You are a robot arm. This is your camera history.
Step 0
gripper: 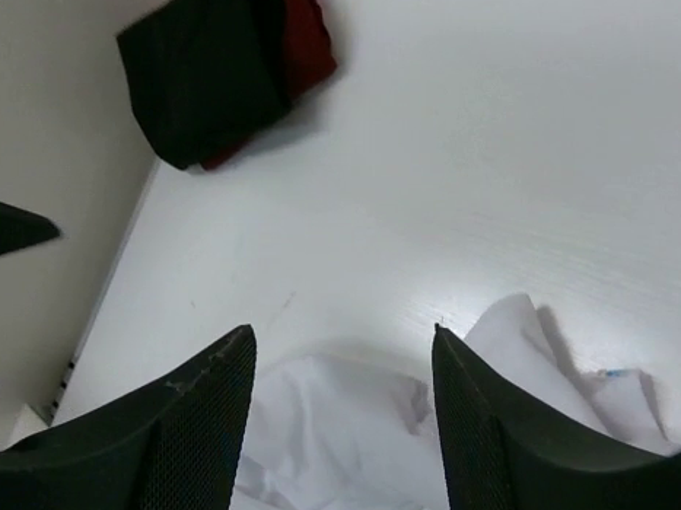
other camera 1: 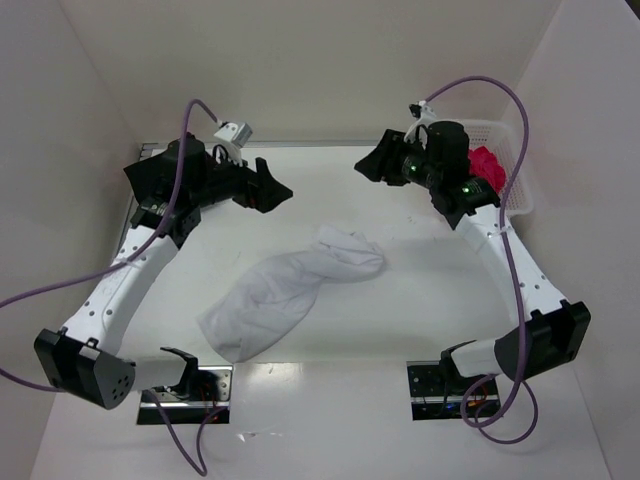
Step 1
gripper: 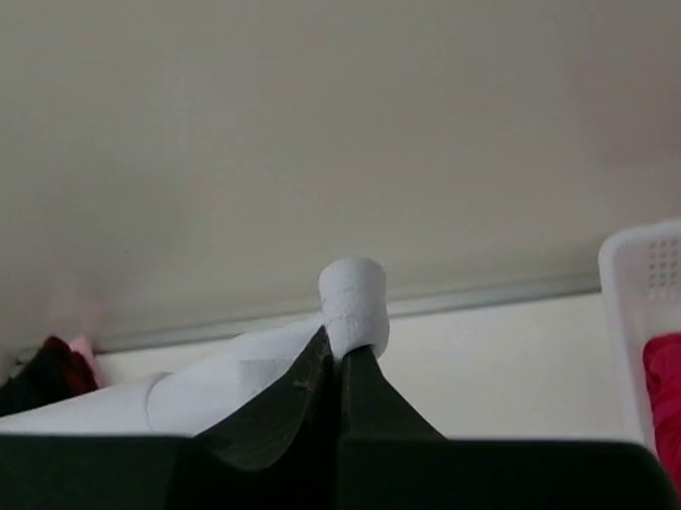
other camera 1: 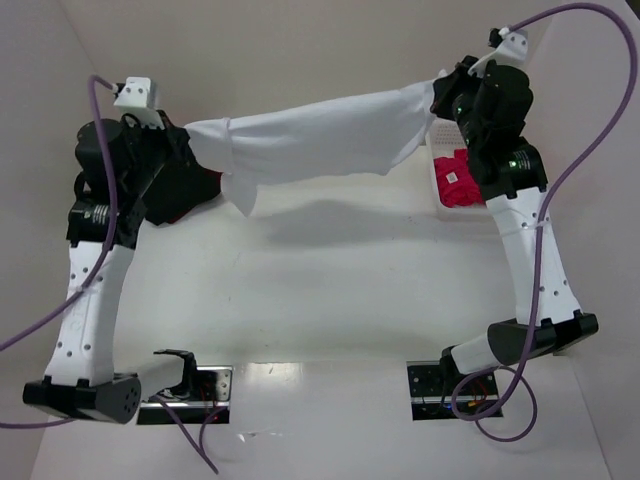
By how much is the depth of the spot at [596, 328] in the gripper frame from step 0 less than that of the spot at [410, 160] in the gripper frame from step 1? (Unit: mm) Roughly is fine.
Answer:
158 millimeters.
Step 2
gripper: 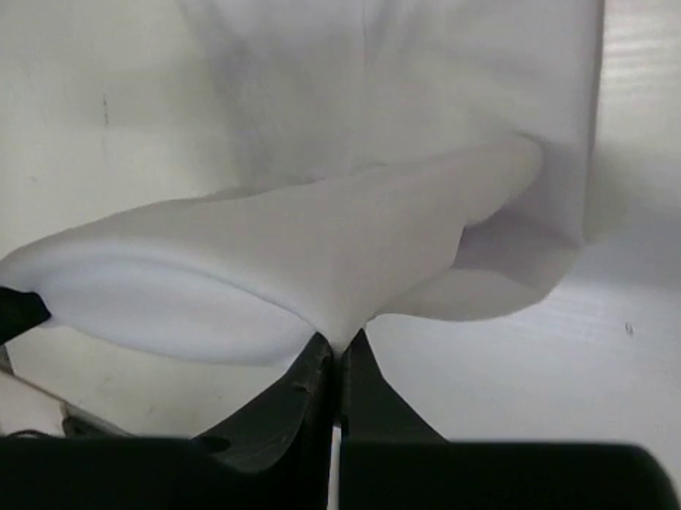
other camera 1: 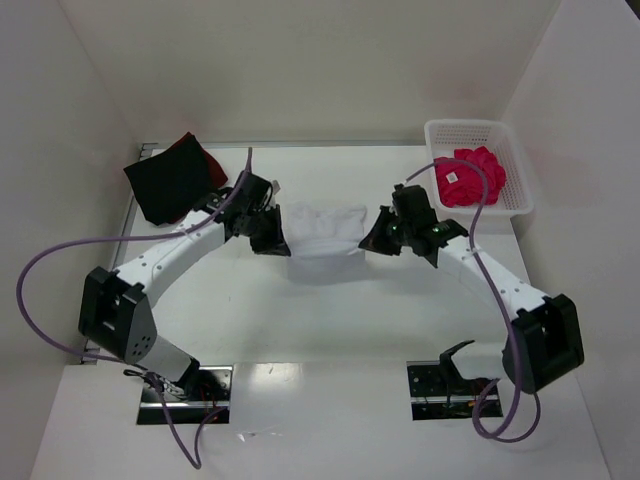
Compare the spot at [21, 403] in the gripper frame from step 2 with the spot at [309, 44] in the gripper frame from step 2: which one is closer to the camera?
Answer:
The spot at [309, 44] in the gripper frame from step 2.
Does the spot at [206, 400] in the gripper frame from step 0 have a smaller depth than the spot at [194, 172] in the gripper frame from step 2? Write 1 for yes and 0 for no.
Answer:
1
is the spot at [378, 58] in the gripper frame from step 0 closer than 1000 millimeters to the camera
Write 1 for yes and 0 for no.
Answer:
1
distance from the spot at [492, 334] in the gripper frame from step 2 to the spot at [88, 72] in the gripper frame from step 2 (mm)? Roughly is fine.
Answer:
Approx. 334 millimeters.
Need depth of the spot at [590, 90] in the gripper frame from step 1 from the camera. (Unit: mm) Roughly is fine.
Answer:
Approx. 481 millimeters.
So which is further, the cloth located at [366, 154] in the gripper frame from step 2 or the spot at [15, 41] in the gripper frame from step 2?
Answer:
The spot at [15, 41] in the gripper frame from step 2.
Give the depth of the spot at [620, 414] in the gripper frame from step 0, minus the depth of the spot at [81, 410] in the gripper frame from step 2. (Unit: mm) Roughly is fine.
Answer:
-212 millimeters.
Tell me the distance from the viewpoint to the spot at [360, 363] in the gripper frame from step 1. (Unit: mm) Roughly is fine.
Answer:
Approx. 114 millimeters.
